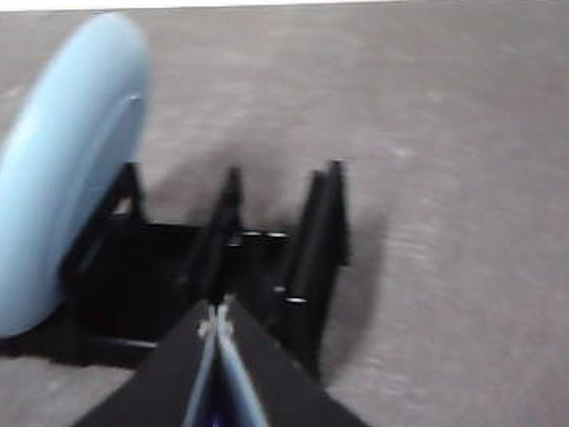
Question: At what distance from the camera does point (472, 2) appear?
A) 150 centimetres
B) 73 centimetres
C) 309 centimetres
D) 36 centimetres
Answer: B)

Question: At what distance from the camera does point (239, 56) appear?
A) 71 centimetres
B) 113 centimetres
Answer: A)

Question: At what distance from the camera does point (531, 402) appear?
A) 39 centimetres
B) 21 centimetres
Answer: A)

